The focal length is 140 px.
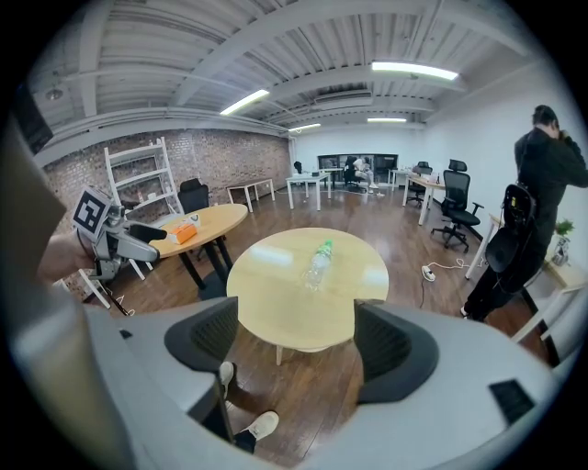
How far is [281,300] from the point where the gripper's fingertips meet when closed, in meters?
0.307

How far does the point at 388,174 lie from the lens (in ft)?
15.583

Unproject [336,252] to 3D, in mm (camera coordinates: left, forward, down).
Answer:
(-170, 540, 88)

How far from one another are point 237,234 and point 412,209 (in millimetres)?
3884

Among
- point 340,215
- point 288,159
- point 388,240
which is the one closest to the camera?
point 388,240

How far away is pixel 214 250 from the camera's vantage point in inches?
40.32

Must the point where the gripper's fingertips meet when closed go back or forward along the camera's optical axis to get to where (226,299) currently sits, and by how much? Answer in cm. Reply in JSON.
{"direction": "back", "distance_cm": 3.0}

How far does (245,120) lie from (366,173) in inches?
157.09

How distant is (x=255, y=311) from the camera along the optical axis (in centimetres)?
34.5

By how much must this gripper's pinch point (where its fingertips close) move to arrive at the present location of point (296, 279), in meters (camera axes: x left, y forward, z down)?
(-0.013, 0.335, 0.107)

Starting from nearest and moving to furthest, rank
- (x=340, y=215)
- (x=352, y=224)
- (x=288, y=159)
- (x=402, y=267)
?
(x=402, y=267), (x=352, y=224), (x=340, y=215), (x=288, y=159)

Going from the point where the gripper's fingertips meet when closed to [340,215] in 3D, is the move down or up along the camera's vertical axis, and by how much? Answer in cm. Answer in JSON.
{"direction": "up", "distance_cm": 38.0}

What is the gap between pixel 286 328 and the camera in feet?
0.972

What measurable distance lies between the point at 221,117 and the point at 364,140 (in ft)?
16.204

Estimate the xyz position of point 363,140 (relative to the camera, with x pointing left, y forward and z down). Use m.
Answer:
(-2.684, 4.495, -3.527)

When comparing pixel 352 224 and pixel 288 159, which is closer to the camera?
pixel 352 224

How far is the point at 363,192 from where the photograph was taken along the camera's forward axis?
425.1 centimetres

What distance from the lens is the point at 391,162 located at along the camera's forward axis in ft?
14.524

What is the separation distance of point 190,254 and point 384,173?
21.881ft

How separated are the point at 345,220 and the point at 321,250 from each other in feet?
7.163

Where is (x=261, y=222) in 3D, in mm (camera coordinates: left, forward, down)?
(690, 2831, -180)

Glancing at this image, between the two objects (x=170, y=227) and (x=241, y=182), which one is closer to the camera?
(x=170, y=227)

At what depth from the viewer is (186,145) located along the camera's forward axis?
7.770ft

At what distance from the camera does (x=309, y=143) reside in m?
5.510

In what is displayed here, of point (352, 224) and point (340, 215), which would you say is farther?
point (340, 215)

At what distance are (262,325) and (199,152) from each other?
3897 millimetres

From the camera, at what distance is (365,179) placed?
13.464 feet
